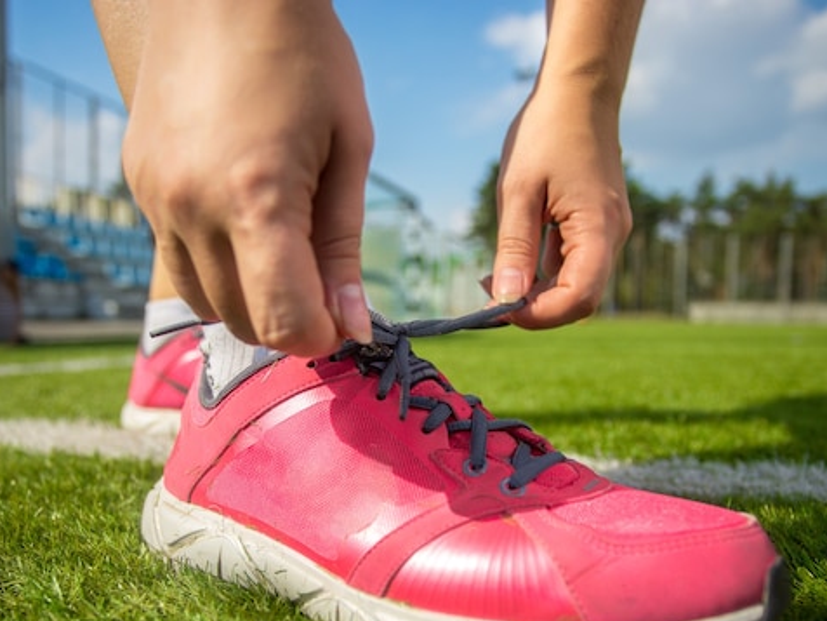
> Estimate the camera's range to the pink sneaker at (450,522). No need to be exact.
36 cm
> What's the range from the camera to the surface at (367,597)? No need to be exact.
36 cm
> Calculate the distance from the surface at (688,552) to the pink sneaker at (450,522). No need to be exact.
9 cm
> Taking the surface at (258,100) as the reference, how far behind it is the surface at (688,552) in depth? No need to be exact.
5 cm
> How far away from the viewer does the surface at (167,87) sit? No need to be exact.
29 cm
> If I drew a straight line from the surface at (367,597) to the surface at (258,100), how long would it be? No need to be exact.
20 cm
